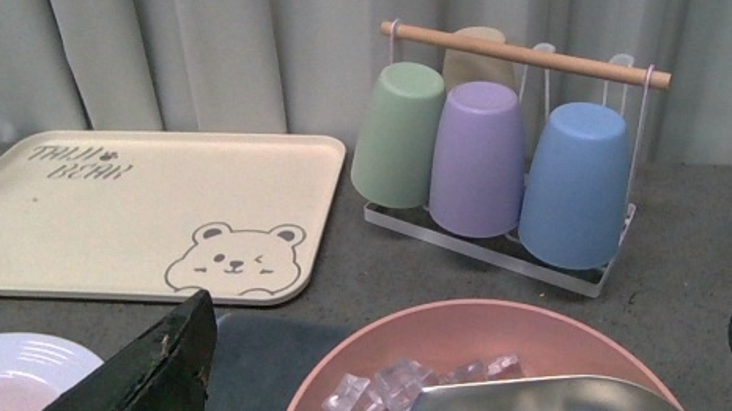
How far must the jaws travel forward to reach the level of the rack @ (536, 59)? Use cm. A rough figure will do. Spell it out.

Forty-one centimetres

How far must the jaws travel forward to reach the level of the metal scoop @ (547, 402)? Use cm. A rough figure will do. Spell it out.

Fourteen centimetres

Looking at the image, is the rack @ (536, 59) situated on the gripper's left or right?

Right

